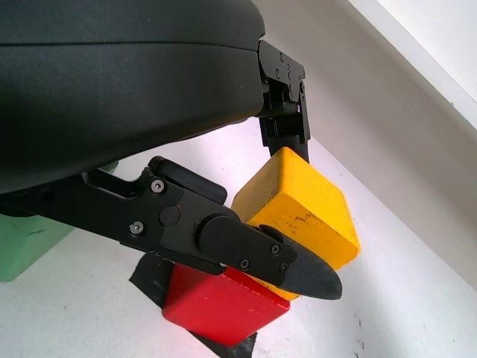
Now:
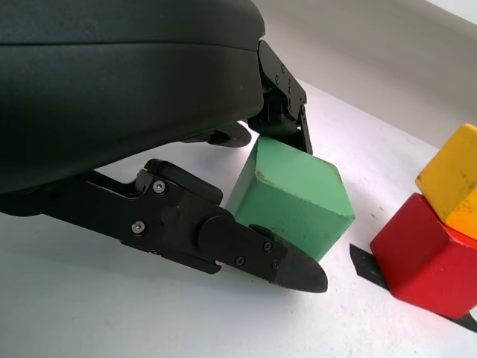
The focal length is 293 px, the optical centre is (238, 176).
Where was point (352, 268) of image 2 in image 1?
[129, 272]
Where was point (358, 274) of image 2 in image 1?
[130, 279]
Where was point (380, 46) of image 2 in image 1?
[333, 84]
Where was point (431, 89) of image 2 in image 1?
[369, 141]
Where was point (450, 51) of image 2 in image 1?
[392, 111]
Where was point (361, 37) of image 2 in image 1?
[318, 69]
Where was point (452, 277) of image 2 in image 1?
[218, 308]
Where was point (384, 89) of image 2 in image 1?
[328, 127]
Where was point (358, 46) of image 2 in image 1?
[313, 77]
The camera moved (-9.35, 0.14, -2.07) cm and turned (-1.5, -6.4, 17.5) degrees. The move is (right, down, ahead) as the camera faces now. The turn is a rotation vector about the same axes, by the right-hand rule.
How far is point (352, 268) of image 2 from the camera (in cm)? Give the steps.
Same point in image 1: (129, 272)
Lens distortion: small
Without the rotation = (129, 272) rotated by (1.5, 6.4, -17.5) degrees = (196, 283)
Shift in x = 196 - 352 = -156 px
Pixels from centre = 196 - 238 = -42 px
Depth = (focal length * move right - pixels from centre * move ahead) / shift = (293 * (-9.35) - (-42) * (-2.07)) / (-156) = (-2739.55 - 86.94) / (-156) = -2826.49 / (-156) = 18.1 cm
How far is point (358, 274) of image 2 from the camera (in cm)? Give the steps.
Same point in image 1: (130, 279)
Lens distortion: small
Without the rotation = (130, 279) rotated by (1.5, 6.4, -17.5) degrees = (199, 290)
Shift in x = 199 - 358 = -159 px
Pixels from centre = 199 - 238 = -39 px
Depth = (focal length * move right - pixels from centre * move ahead) / shift = (293 * (-9.35) - (-39) * (-2.07)) / (-159) = (-2739.55 - 80.73) / (-159) = -2820.28 / (-159) = 17.7 cm
